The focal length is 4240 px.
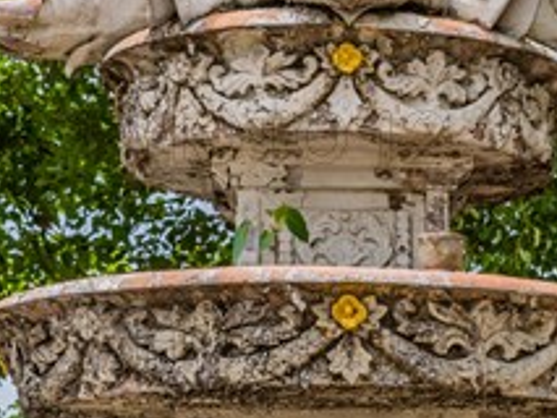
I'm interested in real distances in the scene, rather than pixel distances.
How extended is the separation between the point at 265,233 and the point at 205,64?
48cm

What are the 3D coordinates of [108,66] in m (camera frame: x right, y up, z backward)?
(-0.48, 0.40, -11.93)

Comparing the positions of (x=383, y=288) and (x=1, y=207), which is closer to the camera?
(x=383, y=288)

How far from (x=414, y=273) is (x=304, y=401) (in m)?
0.44

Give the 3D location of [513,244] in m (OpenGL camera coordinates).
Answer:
(1.21, -0.18, -21.73)

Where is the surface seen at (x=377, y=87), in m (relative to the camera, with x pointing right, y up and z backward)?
(0.26, 0.32, -11.11)

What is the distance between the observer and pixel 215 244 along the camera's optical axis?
77.6ft

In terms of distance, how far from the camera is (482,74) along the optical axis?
11.3 metres

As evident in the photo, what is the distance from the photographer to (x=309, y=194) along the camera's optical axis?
37.5 feet

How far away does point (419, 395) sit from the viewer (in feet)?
34.0

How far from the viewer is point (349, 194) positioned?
11432 millimetres

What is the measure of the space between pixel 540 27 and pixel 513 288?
5.14 ft

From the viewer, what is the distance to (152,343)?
1039cm

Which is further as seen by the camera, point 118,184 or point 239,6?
point 118,184

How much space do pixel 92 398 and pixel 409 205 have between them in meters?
1.28

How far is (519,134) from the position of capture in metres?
11.5

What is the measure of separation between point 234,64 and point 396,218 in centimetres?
64

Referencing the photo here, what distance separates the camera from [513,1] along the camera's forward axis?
37.8 feet

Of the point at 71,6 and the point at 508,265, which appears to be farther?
the point at 508,265

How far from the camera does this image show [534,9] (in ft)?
37.9

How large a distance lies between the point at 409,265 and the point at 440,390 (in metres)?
1.13
